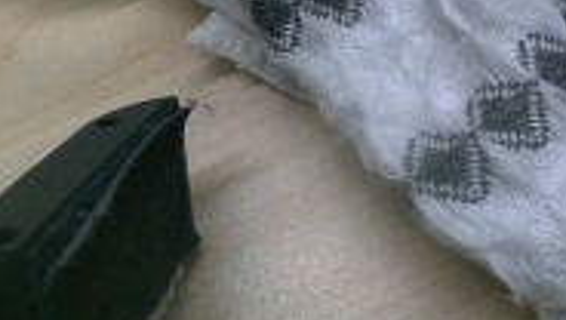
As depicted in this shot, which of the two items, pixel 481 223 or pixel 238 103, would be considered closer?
pixel 481 223

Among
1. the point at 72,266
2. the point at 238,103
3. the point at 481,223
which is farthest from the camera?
the point at 238,103

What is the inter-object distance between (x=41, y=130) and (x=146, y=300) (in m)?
0.05

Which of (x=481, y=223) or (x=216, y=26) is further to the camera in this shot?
(x=216, y=26)

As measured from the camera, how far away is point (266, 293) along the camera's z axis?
0.11 meters

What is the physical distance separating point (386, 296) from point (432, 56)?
1.50 inches

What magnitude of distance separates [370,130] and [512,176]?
2.2cm

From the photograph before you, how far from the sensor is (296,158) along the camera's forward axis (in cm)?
11.4

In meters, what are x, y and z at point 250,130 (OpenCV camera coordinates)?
(-0.005, -0.005, 0.115)

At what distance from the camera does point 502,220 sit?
9.3 cm

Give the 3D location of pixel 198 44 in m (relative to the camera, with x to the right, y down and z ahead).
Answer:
(-0.015, -0.021, 0.122)

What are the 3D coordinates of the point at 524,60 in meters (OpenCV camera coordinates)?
(0.036, -0.015, 0.095)

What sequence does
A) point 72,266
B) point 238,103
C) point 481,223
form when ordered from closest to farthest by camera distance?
point 72,266, point 481,223, point 238,103

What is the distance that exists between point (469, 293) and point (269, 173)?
3.8 centimetres

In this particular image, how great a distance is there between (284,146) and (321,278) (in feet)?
0.07

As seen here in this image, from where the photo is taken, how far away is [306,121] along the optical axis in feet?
0.38

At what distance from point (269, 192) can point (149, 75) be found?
0.03 metres

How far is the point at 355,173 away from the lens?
11.3 centimetres

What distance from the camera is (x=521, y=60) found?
0.10m

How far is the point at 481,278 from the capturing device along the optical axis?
10.4 centimetres

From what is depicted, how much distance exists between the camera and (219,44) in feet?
0.39

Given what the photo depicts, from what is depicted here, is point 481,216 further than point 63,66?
No

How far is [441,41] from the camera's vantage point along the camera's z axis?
0.10 metres
